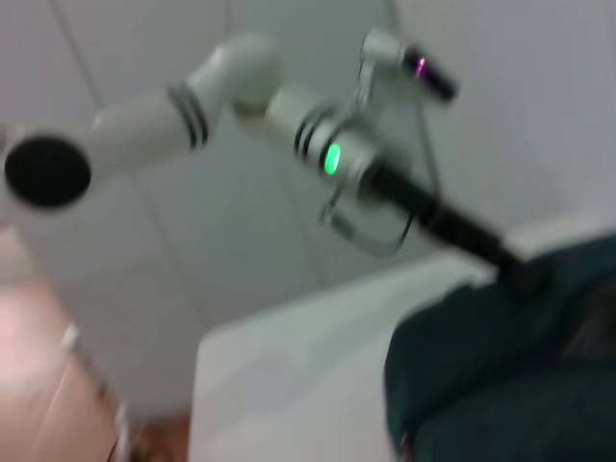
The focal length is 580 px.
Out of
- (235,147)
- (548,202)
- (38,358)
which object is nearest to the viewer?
(548,202)

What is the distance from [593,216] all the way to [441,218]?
0.394 meters

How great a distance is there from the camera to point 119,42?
1417mm

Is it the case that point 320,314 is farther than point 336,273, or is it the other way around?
point 336,273

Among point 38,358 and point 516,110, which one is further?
point 38,358

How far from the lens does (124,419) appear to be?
180.0 cm

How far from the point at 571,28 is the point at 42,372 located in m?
2.109

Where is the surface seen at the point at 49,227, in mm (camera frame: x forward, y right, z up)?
(1542, -695, 15)

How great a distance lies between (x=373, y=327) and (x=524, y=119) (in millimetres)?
406

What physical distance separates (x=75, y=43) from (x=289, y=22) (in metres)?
0.515

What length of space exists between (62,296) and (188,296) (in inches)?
13.51

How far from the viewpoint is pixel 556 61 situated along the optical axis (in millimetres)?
733

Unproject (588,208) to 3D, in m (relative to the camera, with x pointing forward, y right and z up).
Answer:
(0.771, 0.359, 0.033)

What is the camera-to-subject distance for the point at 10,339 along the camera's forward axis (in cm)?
228.2

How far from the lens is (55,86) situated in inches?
57.19

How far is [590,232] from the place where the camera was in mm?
741

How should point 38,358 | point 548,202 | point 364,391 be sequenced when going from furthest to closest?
point 38,358 → point 548,202 → point 364,391

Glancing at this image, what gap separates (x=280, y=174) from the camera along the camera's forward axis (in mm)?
1509

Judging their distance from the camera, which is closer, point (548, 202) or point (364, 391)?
point (364, 391)

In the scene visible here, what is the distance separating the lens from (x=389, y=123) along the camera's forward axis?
1470mm

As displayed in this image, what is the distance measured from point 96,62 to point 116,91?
0.081 m

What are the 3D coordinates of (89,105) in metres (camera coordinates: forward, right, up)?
(1.473, -0.563, 0.320)

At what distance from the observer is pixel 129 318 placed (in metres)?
1.661
